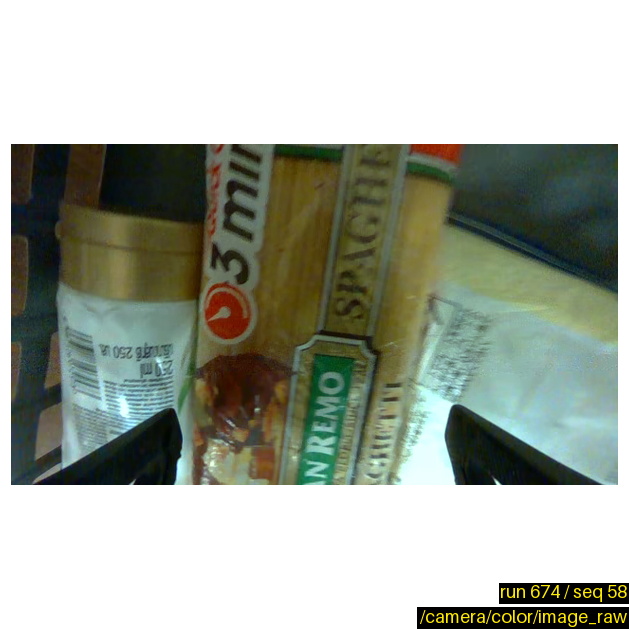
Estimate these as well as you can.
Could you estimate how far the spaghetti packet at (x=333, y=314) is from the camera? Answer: Relative to the camera, the spaghetti packet at (x=333, y=314) sits at a depth of 9cm.
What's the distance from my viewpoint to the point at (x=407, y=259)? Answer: The range from the camera to the point at (x=407, y=259) is 9cm.
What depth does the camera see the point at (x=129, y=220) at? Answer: In this image, the depth of the point at (x=129, y=220) is roughly 9cm.
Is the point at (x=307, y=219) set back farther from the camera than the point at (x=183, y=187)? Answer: no
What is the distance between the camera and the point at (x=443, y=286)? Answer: The distance from the camera to the point at (x=443, y=286) comes out to 10cm.
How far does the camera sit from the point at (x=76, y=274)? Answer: Looking through the camera, the point at (x=76, y=274) is about 9cm away.
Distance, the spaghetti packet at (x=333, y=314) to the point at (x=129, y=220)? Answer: The spaghetti packet at (x=333, y=314) and the point at (x=129, y=220) sit about 7cm from each other.
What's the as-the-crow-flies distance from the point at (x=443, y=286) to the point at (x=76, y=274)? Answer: In the real scene, the point at (x=443, y=286) and the point at (x=76, y=274) are separated by 12cm, point to point.
